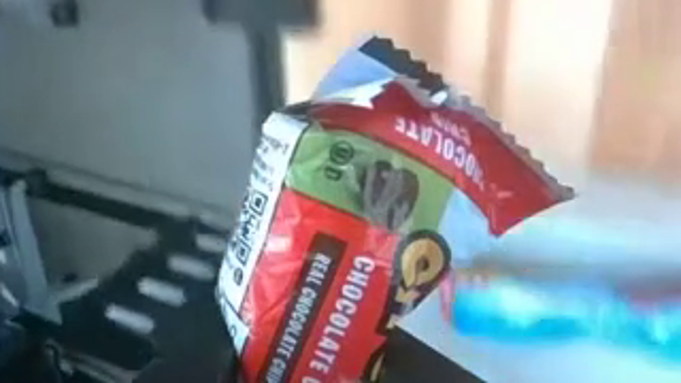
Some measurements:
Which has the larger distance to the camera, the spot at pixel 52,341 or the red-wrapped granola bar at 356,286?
The spot at pixel 52,341.

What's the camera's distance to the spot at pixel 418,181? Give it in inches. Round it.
3 in.

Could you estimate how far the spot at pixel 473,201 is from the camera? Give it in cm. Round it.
9 cm.

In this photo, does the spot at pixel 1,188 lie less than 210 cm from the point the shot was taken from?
Yes.

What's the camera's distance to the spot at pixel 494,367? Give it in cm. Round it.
37 cm.

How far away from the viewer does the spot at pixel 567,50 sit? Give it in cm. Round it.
29 cm.

